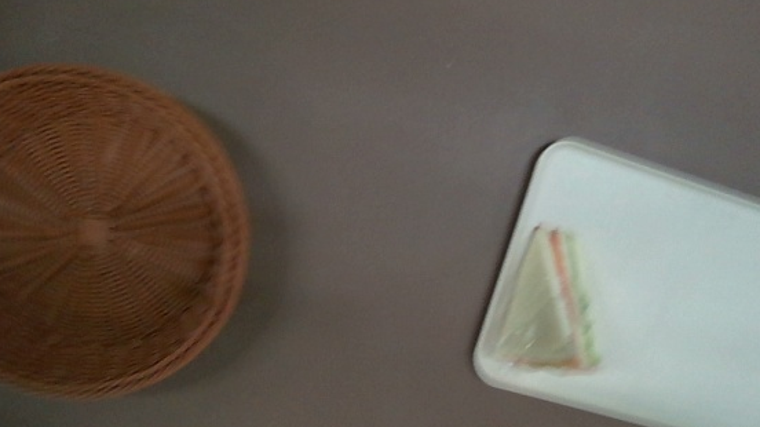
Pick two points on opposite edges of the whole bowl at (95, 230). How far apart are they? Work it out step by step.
True size ≈ 28.0 cm
Opposite edges: (113, 73), (113, 394)
Apparent size = 394 - 73 = 321 px
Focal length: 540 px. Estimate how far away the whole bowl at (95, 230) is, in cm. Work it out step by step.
Depth = focal length * true size / apparent size = 540 * 28.0 / 321 = 47.1 cm
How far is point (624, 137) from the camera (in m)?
0.551
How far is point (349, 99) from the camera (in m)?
0.522
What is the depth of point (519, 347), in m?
0.563
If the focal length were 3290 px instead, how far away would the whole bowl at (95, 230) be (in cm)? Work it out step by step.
Depth = focal length * true size / apparent size = 3290 * 28.0 / 321 = 287.0 cm
